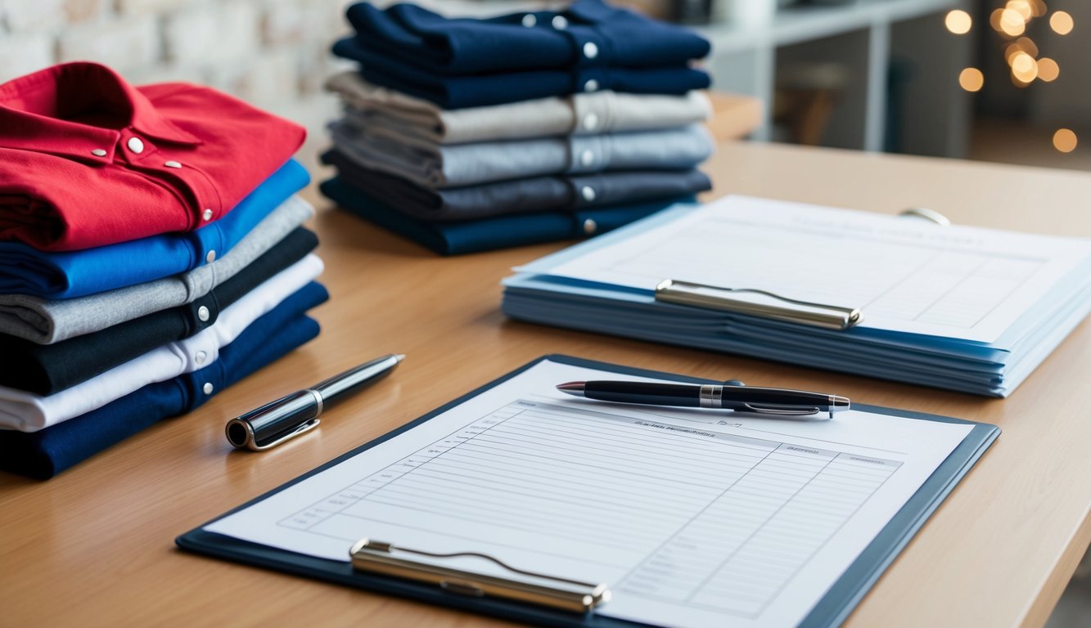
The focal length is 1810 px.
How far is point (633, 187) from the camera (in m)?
1.178
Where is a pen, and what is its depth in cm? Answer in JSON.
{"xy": [711, 397], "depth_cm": 86.3}
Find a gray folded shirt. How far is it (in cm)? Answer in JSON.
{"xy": [513, 117], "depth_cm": 112.4}
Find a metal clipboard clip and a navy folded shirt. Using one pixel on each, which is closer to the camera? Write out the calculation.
Metal clipboard clip: at (478, 582), depth: about 73.1 cm
Navy folded shirt: at (518, 192), depth: about 114.0 cm
Depths: 73.1 < 114.0
Closer: metal clipboard clip
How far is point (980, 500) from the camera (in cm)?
79.9
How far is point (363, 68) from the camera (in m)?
1.206
